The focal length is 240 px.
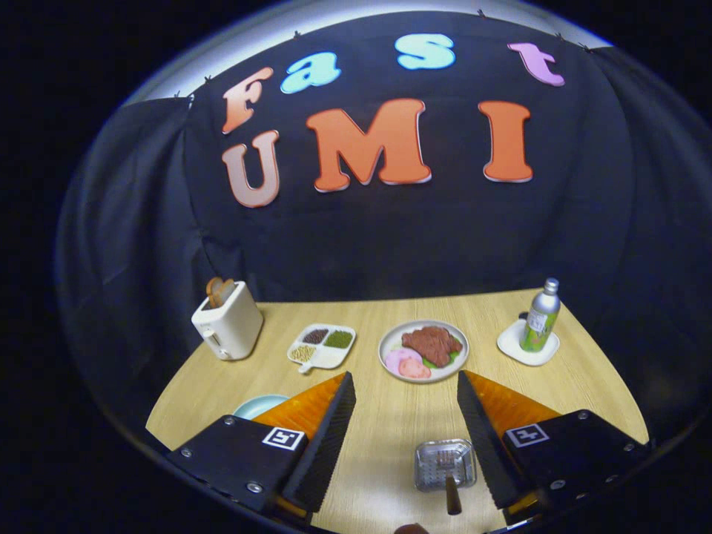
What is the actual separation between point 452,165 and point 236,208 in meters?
0.801

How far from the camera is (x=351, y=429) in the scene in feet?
1.167

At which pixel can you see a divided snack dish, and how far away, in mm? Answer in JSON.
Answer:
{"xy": [322, 345], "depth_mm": 611}

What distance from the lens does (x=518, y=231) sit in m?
0.598

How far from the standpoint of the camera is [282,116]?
643 millimetres

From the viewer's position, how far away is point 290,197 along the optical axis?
0.776 m

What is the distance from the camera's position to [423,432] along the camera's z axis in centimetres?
31.3

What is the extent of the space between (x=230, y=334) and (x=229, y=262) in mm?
566

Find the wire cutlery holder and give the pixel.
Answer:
(443, 463)

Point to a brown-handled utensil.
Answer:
(453, 498)

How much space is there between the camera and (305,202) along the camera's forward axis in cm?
76.8

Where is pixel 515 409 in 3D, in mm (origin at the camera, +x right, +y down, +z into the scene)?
(65, 72, 71)

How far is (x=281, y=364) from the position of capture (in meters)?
0.582

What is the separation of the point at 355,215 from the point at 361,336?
409 millimetres

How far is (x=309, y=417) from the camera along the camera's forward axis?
0.285ft

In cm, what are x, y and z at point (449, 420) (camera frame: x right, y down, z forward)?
(14.8, 31.2, 32.1)

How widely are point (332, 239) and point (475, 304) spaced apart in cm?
51.3

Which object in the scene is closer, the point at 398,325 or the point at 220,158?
the point at 398,325

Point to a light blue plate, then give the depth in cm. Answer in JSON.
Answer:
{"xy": [259, 404], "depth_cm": 41.5}

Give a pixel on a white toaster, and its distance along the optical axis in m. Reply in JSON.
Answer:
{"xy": [227, 320], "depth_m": 0.563}

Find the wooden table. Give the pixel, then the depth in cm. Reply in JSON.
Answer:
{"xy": [386, 430], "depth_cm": 33.8}

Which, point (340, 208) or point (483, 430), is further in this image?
point (340, 208)

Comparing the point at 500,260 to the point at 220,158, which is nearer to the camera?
the point at 500,260
